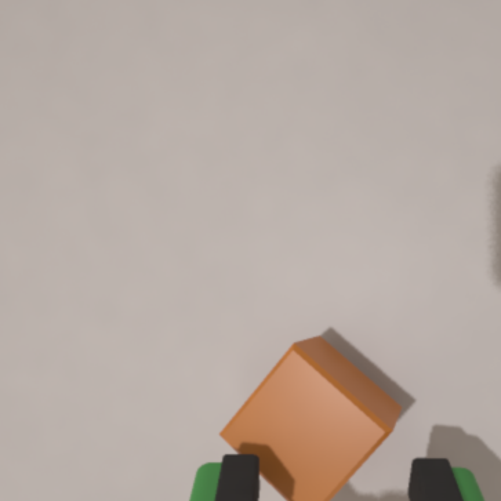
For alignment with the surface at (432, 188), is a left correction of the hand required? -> no
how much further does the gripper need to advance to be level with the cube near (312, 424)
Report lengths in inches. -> 0.2in
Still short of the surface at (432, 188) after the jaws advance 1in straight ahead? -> yes
